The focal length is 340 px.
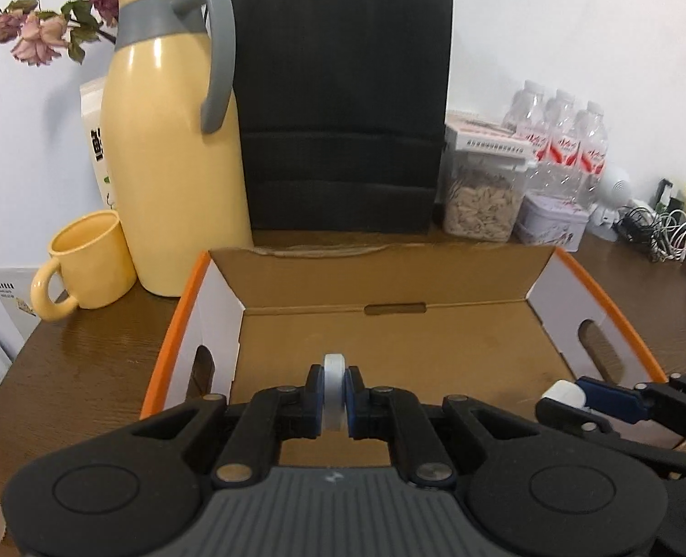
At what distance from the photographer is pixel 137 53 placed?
199mm

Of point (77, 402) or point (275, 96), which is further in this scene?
point (275, 96)

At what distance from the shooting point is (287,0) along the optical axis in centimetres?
28.6

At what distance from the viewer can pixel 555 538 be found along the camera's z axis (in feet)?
0.112

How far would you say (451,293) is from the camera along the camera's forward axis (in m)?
0.313

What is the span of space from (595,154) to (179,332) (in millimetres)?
608

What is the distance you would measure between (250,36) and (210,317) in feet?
1.034

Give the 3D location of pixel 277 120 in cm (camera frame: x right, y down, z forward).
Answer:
(-7.7, -18.8, 36.9)

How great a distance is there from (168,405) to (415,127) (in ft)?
1.202

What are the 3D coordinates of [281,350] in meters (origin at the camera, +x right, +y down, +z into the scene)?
(-0.050, 0.059, 0.272)

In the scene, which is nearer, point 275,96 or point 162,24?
point 162,24

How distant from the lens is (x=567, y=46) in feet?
1.179

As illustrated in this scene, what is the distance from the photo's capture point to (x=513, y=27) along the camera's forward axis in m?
0.359

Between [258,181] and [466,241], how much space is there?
0.281m

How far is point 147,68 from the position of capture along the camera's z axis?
0.674 feet

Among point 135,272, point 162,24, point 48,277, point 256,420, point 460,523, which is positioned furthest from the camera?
point 135,272

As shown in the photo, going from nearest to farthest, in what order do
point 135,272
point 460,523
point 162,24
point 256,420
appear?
point 460,523
point 256,420
point 162,24
point 135,272

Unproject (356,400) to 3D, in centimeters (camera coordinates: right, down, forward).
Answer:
(0.4, 3.8, 10.2)

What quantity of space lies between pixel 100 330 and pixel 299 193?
0.933 ft

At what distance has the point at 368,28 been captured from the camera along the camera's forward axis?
11.89 inches

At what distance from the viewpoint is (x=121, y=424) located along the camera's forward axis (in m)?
0.201

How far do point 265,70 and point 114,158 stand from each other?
0.198 m

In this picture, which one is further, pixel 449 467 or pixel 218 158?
pixel 218 158
